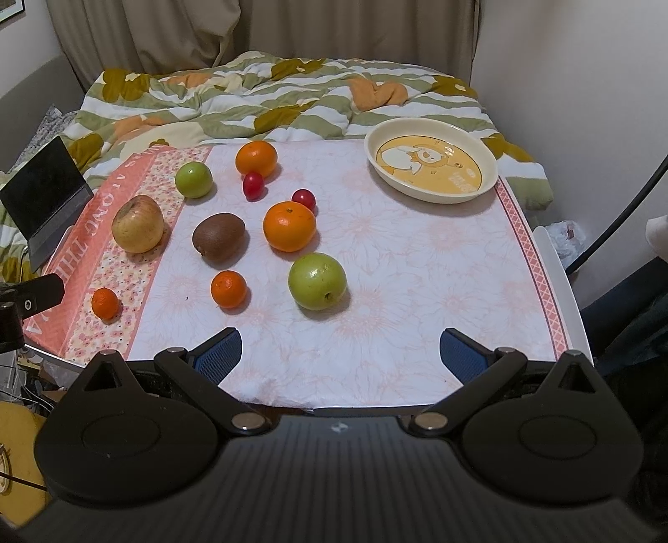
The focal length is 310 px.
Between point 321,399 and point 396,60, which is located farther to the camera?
point 396,60

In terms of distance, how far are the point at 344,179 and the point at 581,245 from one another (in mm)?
709

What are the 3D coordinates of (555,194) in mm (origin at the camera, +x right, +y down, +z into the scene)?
(691, -200, 803)

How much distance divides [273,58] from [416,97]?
0.698m

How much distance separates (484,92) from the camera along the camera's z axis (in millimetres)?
1152

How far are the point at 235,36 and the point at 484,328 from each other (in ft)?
5.144

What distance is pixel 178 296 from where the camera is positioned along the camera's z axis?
0.310 meters

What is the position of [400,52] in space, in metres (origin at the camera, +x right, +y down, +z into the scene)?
(0.314, -1.031, 1.309)

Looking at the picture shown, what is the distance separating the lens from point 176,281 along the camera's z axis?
322 mm

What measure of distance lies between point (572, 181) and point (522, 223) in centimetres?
60.0

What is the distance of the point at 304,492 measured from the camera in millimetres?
38

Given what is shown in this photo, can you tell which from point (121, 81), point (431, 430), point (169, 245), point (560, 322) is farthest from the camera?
point (121, 81)

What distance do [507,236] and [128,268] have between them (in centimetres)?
48.8

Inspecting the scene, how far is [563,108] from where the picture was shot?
68.1 centimetres

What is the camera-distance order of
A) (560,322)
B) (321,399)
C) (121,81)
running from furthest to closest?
(121,81)
(560,322)
(321,399)

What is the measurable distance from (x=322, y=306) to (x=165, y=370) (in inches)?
8.40

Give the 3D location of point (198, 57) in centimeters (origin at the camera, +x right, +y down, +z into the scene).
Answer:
(-68.4, -97.3, 118.6)

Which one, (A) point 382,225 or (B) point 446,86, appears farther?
(B) point 446,86

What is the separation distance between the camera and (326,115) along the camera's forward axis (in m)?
0.812

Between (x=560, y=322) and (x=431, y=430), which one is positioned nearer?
(x=431, y=430)

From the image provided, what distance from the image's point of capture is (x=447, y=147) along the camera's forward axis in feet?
1.546

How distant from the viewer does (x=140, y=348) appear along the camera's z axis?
27.0cm

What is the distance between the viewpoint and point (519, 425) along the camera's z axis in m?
0.049
